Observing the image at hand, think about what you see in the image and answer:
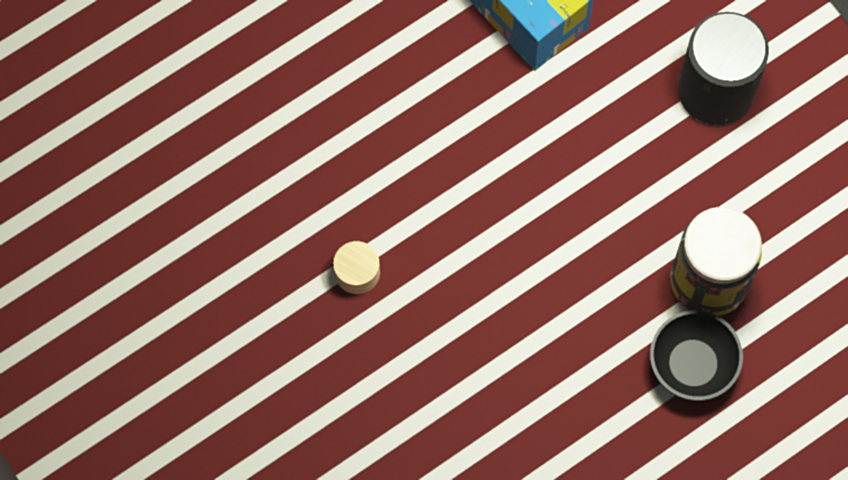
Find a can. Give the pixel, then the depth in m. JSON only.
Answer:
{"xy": [722, 68], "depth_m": 2.123}

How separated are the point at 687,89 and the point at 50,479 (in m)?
0.694

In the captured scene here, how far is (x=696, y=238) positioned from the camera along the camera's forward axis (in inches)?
81.40

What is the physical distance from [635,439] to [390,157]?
14.04 inches

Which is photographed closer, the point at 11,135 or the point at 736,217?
the point at 736,217

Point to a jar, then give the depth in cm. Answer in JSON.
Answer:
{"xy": [716, 261], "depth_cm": 206.1}

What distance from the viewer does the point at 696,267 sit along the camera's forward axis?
206.1 centimetres

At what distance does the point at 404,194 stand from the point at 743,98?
1.086ft

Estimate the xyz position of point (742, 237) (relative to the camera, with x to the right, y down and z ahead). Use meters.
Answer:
(0.284, -0.002, 2.068)

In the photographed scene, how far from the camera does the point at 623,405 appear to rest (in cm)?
213.9

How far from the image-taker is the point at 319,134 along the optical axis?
2223 mm

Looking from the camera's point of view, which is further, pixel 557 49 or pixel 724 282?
pixel 557 49

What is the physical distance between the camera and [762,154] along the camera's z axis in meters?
2.214

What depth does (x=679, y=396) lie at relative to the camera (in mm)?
2110

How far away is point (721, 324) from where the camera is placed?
2133 millimetres

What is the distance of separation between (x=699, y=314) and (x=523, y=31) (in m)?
0.314

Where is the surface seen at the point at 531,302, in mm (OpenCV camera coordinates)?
(101, 58, 2170)

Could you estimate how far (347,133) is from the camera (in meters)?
2.223

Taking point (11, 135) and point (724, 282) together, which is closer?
point (724, 282)
